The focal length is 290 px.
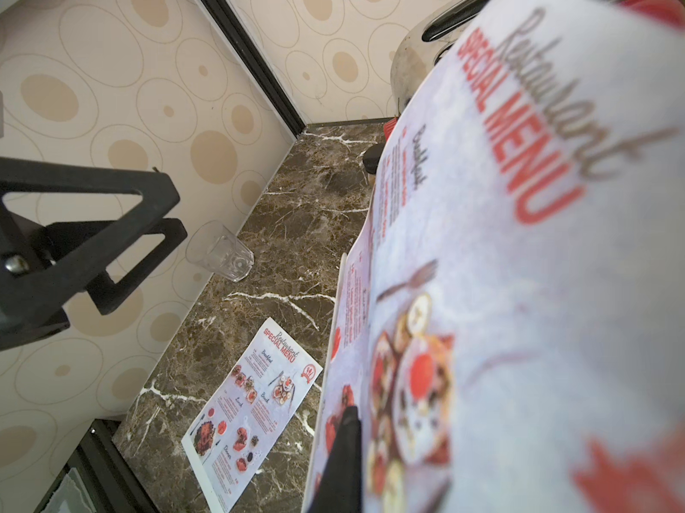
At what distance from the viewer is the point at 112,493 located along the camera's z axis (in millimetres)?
462

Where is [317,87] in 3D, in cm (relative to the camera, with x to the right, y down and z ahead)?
(-5.5, -36.3, 66.6)

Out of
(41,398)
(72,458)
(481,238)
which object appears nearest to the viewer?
(481,238)

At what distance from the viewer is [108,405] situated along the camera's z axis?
1.904 ft

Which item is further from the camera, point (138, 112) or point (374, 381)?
point (138, 112)

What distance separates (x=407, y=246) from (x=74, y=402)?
2.323 ft

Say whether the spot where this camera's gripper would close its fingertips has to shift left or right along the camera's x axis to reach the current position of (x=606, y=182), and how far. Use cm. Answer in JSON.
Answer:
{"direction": "right", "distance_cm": 3.6}

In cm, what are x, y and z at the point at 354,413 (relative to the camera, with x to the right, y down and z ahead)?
(0.4, 4.4, 8.6)

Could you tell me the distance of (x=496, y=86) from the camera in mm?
67

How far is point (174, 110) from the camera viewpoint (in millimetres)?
580

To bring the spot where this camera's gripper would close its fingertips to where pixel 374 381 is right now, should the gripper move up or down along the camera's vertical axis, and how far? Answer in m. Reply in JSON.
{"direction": "up", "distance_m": 0.018}

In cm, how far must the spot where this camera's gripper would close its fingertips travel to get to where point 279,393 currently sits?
35.2

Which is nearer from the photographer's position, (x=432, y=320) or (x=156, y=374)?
(x=432, y=320)

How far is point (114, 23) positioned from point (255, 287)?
46.2cm

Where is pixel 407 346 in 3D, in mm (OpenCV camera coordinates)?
(17, 21, 71)

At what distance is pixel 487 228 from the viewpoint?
60 millimetres

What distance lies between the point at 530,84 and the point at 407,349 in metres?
0.062

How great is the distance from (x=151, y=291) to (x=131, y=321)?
6.0 cm

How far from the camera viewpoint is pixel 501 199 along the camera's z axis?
0.059m

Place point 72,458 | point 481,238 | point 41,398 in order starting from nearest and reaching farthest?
point 481,238 → point 41,398 → point 72,458

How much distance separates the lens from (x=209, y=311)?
569 millimetres

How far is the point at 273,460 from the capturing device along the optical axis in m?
0.370

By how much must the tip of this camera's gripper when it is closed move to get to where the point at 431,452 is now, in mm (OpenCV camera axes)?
(10, -15, -40)

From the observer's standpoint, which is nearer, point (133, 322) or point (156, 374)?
point (156, 374)

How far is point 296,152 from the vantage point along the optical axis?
2.296 ft

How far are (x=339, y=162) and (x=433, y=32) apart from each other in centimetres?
31.3

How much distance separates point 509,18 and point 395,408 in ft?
0.313
